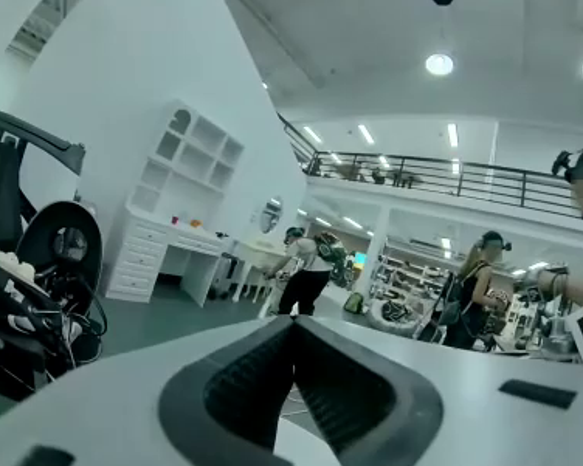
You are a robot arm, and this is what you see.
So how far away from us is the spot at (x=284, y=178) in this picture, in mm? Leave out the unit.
3536

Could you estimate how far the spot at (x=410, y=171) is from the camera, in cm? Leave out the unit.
495.9

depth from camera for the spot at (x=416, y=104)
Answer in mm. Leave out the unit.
4593

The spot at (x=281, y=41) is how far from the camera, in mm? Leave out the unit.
4542

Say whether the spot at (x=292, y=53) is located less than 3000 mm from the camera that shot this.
No.

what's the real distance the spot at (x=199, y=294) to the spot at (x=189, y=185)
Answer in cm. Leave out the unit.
121.1

